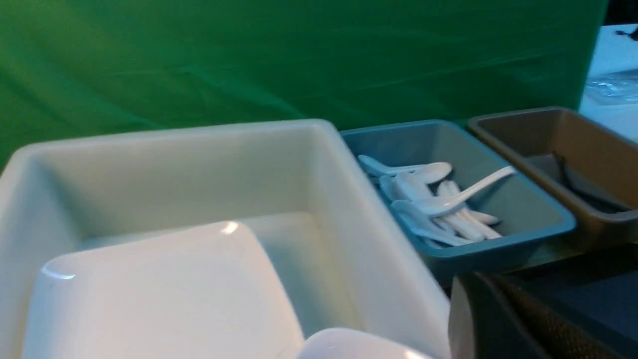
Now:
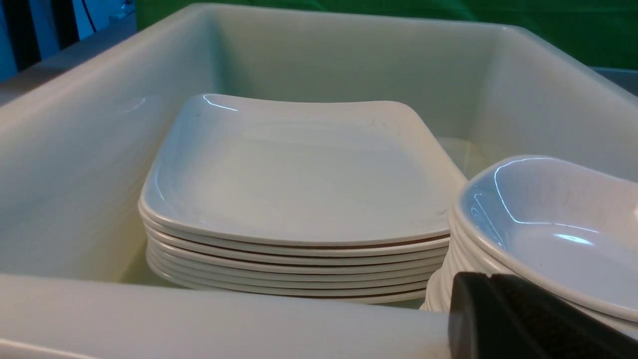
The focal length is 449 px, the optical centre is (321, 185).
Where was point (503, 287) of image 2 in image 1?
on the gripper
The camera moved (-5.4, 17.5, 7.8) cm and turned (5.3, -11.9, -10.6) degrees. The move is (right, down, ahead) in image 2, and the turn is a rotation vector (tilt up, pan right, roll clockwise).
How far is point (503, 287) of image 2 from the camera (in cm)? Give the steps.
Match in image 1: it moves with the camera, so can't triangulate
Estimated depth ≈ 10.4 cm
